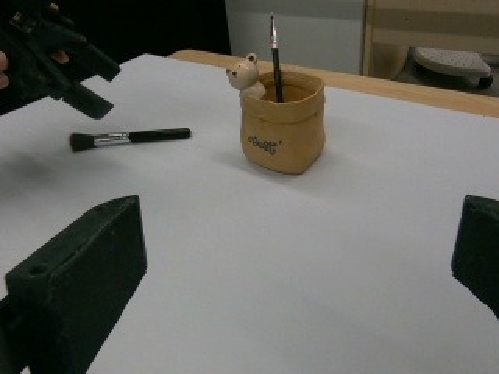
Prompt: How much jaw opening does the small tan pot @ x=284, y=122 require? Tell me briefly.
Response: Approximately 7.5 cm.

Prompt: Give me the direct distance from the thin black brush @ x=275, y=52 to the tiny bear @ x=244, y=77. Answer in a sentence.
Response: I'd say 6.1 cm.

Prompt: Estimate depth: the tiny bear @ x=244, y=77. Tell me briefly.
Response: Roughly 29.0 cm.

